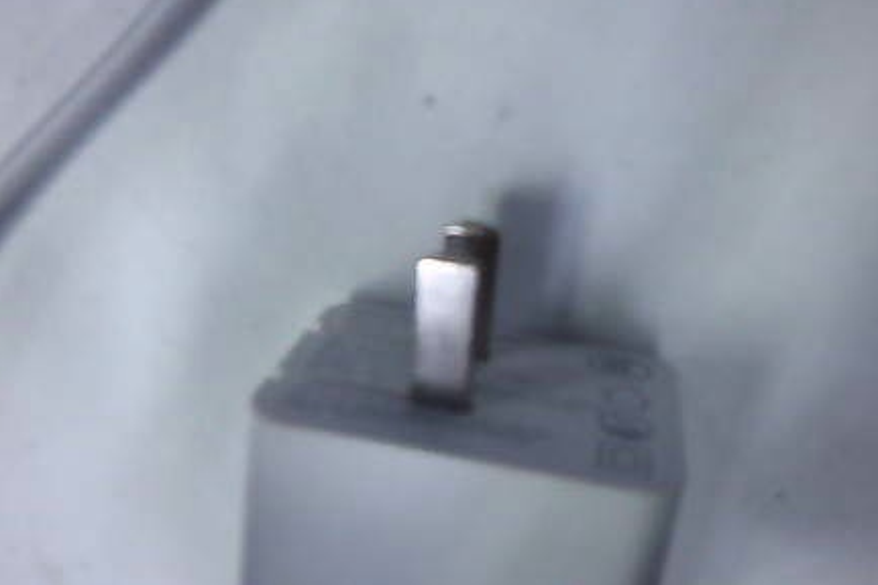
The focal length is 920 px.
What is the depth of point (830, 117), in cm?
10.5
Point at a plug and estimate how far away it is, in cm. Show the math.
Location: (461, 492)
Opposite edges: (249, 483), (673, 506)
Span in pixels = √((673 - 249)² + (506 - 483)²) = 425 px
Real span ≈ 4.0 cm
Depth = focal length · real span / span in pixels = 920 · 4.0 / 425 = 8.7 cm
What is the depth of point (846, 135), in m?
0.106
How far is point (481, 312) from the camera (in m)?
0.094
